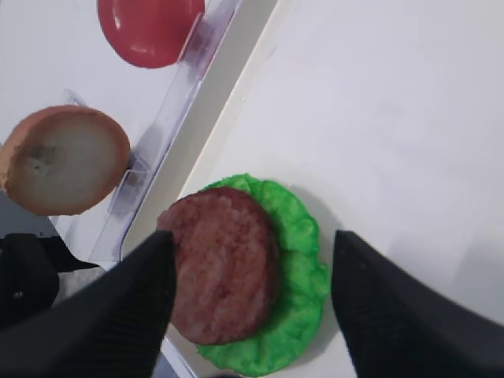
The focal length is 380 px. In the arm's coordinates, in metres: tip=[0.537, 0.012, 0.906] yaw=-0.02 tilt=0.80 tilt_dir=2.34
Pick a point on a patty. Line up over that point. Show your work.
Patty: pixel (228, 267)
Going straight down, the gripper lands at: (373, 247)
Offset right in the image: about -0.064 m
Offset up in the image: about -0.011 m
Image right, in the arm's axes = (cos(yaw), sin(yaw)) = (cos(-0.02), sin(-0.02)) = (1.000, -0.020)
Image up, in the arm's axes = (-sin(yaw), cos(yaw)) = (0.020, 1.000)
Move = offset right * image right + offset up * image up = -0.064 * (1.000, -0.020) + (-0.011) * (0.020, 1.000) = (-0.064, -0.010) m
New position = tip + move = (0.537, 0.012) + (-0.064, -0.010) = (0.473, 0.002) m
Length of the move = sqrt((-0.064)^2 + (-0.010)^2) = 0.065 m
Lined up before the move (within 0.02 m)? 0.065 >= 0.02, so no
